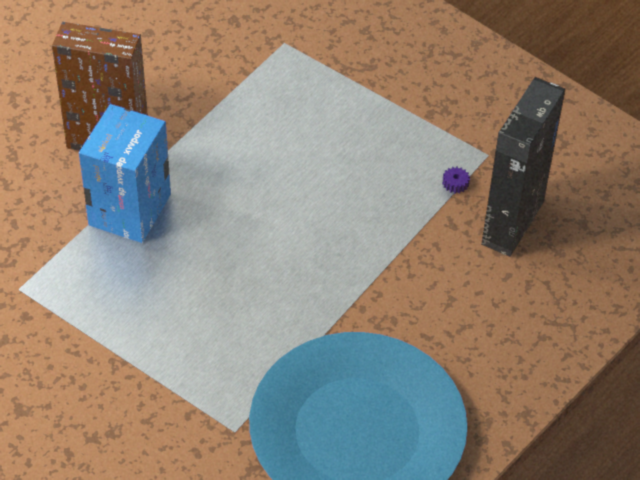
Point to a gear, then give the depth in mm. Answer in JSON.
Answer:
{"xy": [456, 180], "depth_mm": 1900}

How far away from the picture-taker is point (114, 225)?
72.65 inches

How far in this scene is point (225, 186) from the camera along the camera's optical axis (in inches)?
74.95

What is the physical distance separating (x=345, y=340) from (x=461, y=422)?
0.15 m

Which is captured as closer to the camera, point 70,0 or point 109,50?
point 109,50

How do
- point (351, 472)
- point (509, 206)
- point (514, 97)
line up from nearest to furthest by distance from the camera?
point (351, 472), point (509, 206), point (514, 97)

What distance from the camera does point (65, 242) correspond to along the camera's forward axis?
1852 mm

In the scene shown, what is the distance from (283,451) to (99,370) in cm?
21.4

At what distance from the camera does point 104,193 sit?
1808 mm

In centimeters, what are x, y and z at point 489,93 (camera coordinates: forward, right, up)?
(200.2, 19.8, 17.1)

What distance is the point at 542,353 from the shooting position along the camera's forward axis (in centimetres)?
177.4

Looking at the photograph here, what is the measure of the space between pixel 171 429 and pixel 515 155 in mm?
441

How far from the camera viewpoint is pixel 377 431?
1707mm

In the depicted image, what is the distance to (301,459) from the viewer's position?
1.68 metres

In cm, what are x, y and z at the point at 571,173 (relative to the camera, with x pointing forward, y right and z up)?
(192.8, 28.2, 7.5)

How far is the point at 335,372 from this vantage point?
1746 mm

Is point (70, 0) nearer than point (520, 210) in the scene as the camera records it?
No

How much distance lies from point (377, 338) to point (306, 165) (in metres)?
0.26
